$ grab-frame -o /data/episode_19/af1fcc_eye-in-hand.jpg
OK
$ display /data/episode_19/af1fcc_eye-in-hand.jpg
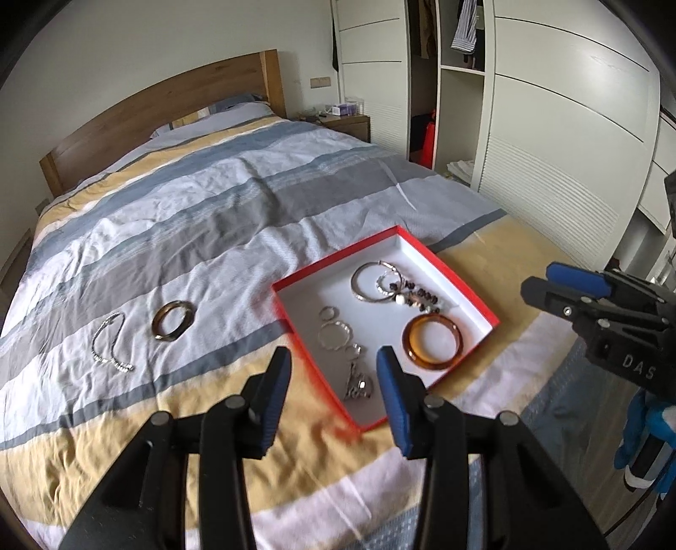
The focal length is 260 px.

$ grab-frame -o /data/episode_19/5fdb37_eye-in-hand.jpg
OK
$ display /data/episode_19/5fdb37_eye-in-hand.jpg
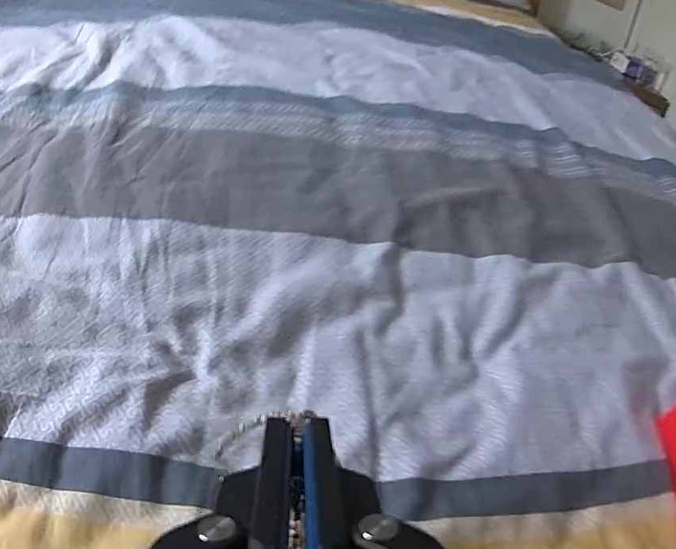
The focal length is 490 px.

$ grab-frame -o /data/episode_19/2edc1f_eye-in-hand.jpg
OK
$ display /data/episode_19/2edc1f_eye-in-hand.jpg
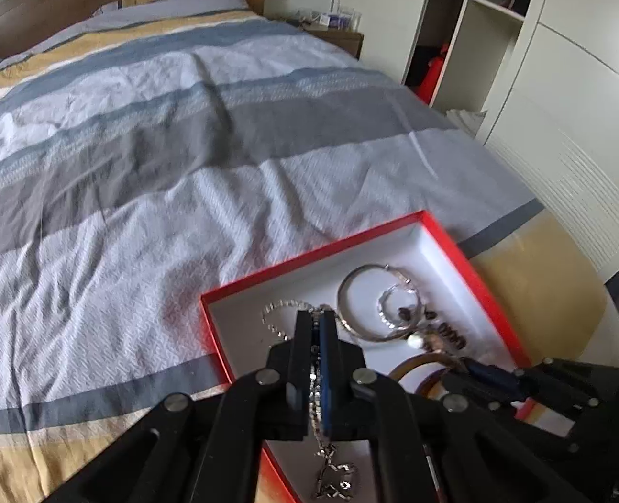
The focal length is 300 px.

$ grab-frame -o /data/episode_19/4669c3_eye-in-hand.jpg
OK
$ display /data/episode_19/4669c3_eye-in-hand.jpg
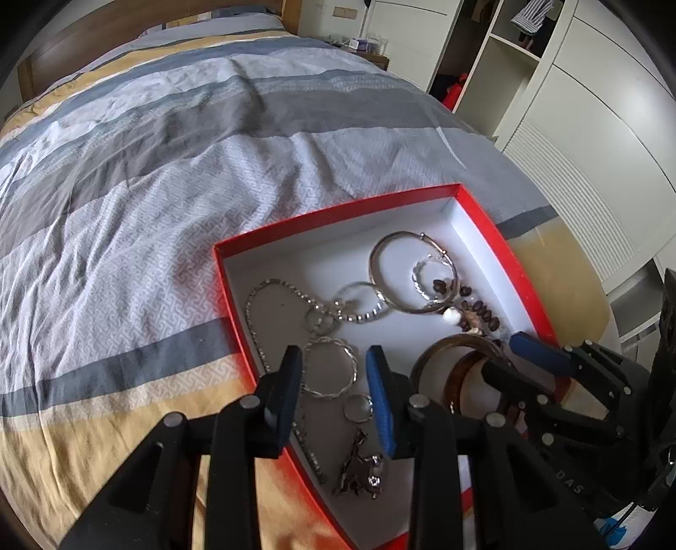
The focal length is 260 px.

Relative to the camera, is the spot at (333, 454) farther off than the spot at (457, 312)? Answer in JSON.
{"answer": false}
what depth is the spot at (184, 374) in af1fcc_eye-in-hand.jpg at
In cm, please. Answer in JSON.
{"answer_cm": 27.5}
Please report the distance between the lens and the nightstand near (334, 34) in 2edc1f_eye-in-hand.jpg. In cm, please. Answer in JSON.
{"answer_cm": 126.5}
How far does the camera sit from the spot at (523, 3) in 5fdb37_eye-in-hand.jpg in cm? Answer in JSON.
{"answer_cm": 127.2}
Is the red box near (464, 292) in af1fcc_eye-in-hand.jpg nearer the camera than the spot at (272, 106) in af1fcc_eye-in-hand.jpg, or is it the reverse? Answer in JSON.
{"answer": "red box near (464, 292) in af1fcc_eye-in-hand.jpg"}
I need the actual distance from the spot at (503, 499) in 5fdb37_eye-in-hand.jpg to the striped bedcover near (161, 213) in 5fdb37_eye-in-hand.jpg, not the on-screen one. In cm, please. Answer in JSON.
{"answer_cm": 29.9}
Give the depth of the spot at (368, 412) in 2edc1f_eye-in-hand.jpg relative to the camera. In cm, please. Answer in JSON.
{"answer_cm": 6.9}
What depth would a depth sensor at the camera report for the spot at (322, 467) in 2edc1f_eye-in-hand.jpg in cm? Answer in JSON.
{"answer_cm": 16.2}
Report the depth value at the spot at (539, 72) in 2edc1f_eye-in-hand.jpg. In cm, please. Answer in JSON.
{"answer_cm": 62.3}
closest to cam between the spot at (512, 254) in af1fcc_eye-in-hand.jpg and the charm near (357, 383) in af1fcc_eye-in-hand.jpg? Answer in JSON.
{"answer": "charm near (357, 383) in af1fcc_eye-in-hand.jpg"}
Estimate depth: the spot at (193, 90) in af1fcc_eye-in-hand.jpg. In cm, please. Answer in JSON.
{"answer_cm": 113.1}
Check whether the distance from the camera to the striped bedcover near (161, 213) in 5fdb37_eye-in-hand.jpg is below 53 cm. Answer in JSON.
{"answer": true}
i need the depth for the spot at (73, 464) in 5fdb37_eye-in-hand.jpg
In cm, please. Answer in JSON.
{"answer_cm": 20.4}
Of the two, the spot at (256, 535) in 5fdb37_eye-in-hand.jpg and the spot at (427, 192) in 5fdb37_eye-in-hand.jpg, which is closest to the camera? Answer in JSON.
{"answer": "spot at (256, 535) in 5fdb37_eye-in-hand.jpg"}
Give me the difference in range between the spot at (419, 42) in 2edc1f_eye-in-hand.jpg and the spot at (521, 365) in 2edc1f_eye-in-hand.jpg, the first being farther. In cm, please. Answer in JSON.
{"answer_cm": 91.5}
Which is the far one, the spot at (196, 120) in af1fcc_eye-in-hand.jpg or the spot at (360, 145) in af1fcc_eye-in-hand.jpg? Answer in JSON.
{"answer": "spot at (196, 120) in af1fcc_eye-in-hand.jpg"}
